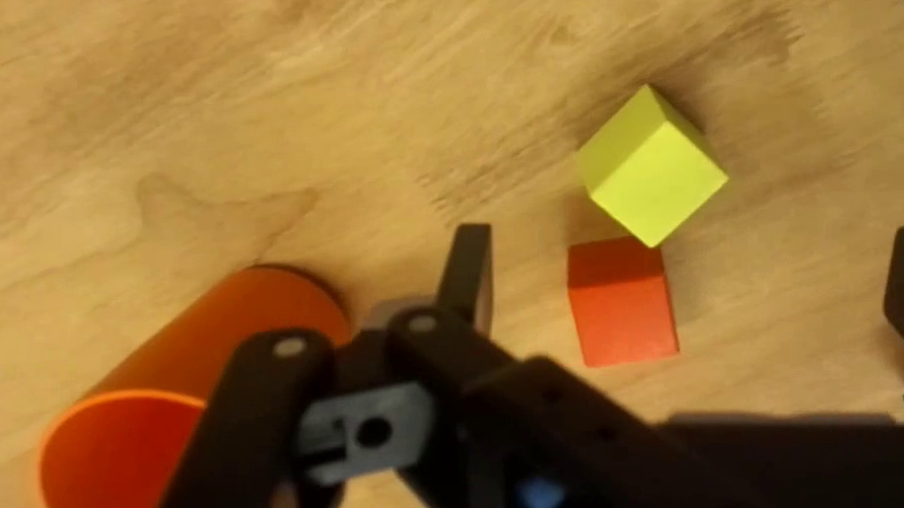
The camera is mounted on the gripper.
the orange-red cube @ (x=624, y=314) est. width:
1.3 in
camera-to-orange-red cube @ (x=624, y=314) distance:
9.6 in
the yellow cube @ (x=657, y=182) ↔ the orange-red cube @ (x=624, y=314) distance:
2.0 in
